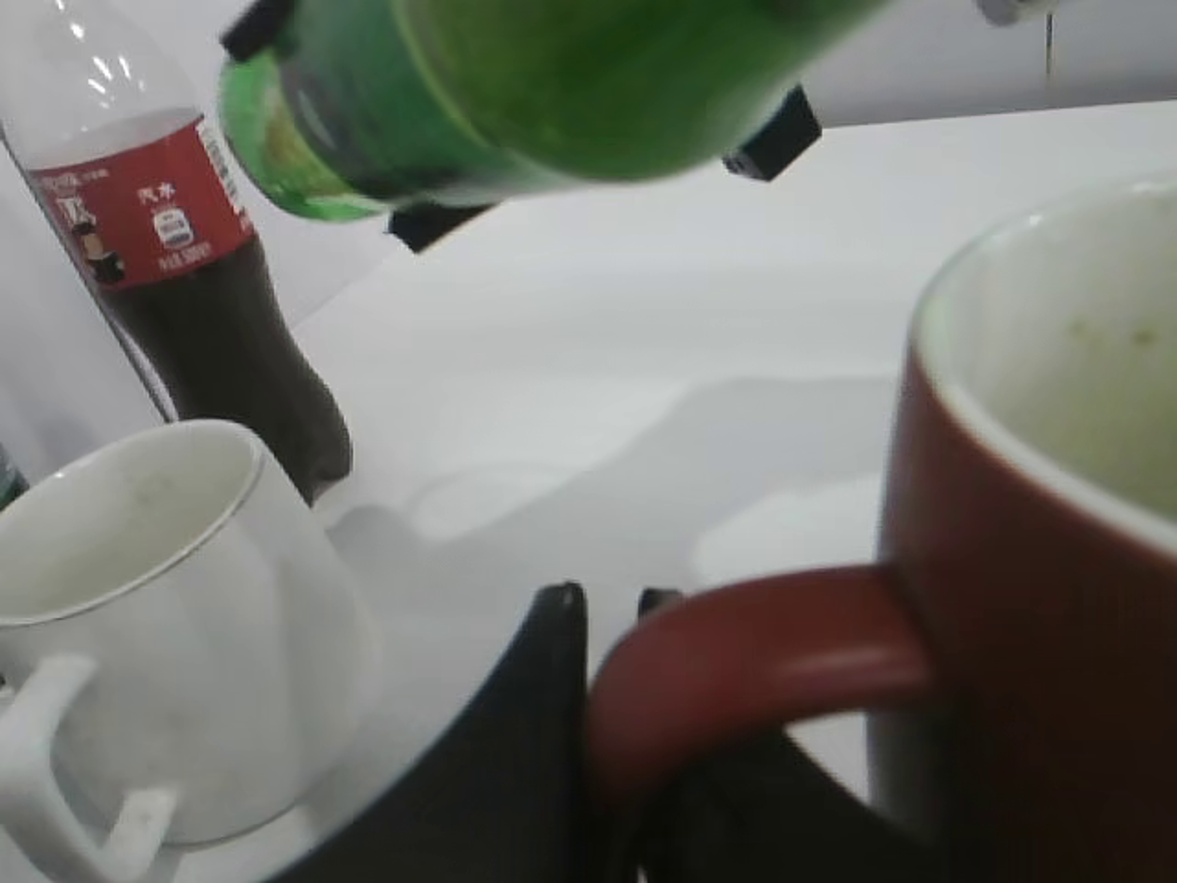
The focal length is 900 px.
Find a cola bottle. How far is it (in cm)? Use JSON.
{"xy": [120, 155], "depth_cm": 30.9}
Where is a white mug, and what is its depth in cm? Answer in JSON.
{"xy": [190, 648], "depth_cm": 22.9}
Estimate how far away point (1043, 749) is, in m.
0.066
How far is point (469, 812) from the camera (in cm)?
6.9
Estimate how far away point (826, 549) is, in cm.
29.7
